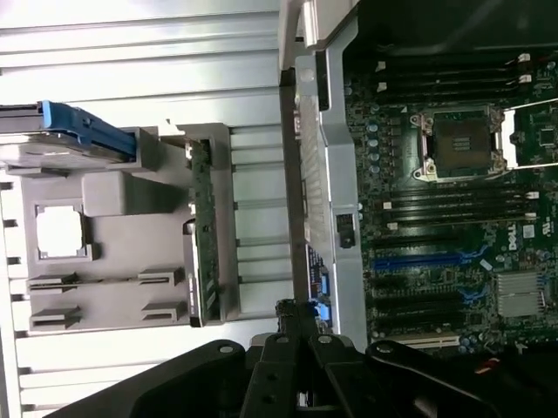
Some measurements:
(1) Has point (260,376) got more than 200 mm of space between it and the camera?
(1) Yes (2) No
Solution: 2
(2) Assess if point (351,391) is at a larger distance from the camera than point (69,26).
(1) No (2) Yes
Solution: 1
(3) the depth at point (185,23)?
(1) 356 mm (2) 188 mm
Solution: 1
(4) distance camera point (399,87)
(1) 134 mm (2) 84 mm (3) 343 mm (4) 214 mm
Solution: 3
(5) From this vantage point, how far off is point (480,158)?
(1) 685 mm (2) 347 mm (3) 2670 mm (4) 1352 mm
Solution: 2
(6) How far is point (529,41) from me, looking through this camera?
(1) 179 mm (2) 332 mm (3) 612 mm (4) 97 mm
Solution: 2
